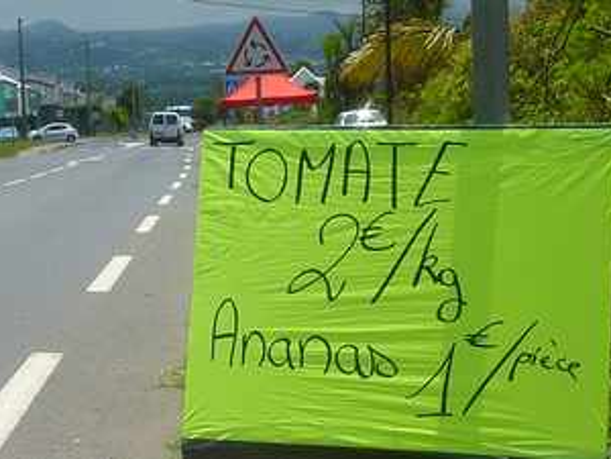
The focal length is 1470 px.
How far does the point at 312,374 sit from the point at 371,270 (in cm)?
34

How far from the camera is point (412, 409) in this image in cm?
410

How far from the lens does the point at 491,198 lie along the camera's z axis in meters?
4.11

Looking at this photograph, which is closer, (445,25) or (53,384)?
(53,384)

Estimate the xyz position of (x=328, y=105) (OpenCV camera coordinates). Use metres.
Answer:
(0.64, -3.47, 41.21)

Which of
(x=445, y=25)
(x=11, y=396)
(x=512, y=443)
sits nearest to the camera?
(x=512, y=443)

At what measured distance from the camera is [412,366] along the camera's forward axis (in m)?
4.13

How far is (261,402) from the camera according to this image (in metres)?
4.19

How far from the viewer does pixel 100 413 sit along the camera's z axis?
5.84 meters

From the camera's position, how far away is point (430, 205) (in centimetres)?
414

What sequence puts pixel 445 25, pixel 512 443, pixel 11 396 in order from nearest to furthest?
pixel 512 443 → pixel 11 396 → pixel 445 25

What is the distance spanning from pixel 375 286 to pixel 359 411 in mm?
355

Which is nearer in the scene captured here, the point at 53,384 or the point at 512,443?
the point at 512,443

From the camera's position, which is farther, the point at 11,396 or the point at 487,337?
the point at 11,396

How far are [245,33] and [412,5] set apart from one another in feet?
38.1

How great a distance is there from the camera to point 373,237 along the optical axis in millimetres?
4204

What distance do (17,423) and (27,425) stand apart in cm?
6

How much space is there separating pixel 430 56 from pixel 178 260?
5747mm

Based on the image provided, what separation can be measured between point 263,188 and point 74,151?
52.0m

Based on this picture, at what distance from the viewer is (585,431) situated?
4006 mm

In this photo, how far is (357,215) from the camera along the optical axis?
4.22 meters

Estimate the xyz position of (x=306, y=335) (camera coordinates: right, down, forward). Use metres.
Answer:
(0.00, 0.30, 4.21)

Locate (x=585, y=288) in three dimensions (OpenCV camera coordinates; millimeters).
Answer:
(757, 160, 4043)
